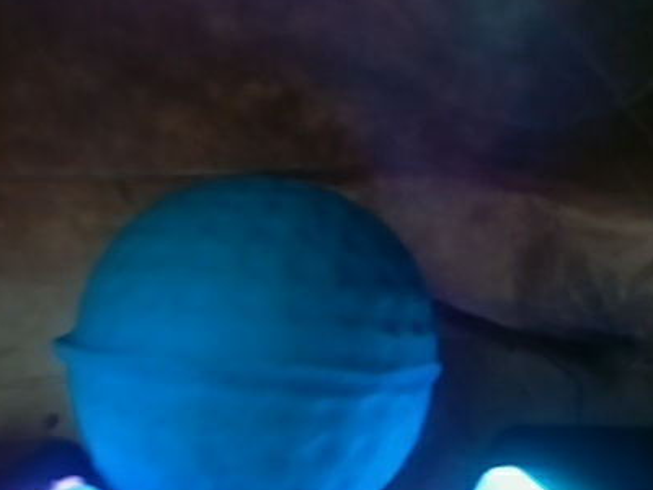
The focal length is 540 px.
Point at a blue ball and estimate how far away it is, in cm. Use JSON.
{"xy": [250, 351], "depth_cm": 4.9}
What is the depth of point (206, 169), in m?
0.069
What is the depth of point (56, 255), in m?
0.080
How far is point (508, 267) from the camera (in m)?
0.068
